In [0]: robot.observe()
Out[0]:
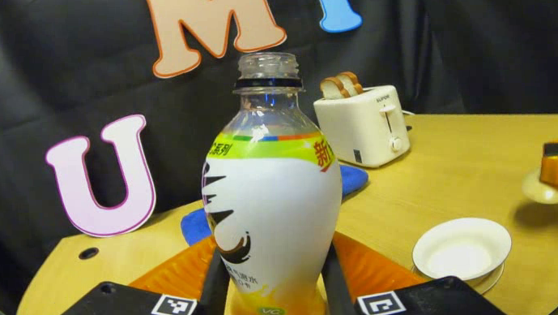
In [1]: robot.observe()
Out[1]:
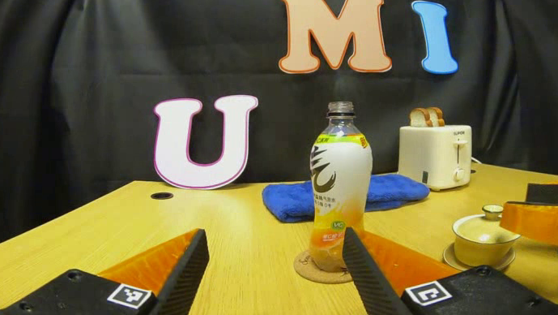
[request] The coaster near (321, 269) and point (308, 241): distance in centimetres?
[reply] 10.3 centimetres
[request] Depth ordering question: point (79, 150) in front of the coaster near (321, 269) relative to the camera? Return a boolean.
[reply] false
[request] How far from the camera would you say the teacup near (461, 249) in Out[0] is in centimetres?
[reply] 18.7 centimetres
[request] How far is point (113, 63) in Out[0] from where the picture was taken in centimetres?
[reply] 51.2 centimetres
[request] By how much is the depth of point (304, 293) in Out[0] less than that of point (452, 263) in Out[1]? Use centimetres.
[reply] 11.0 centimetres
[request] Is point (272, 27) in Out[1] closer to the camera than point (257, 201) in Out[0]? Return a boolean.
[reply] false
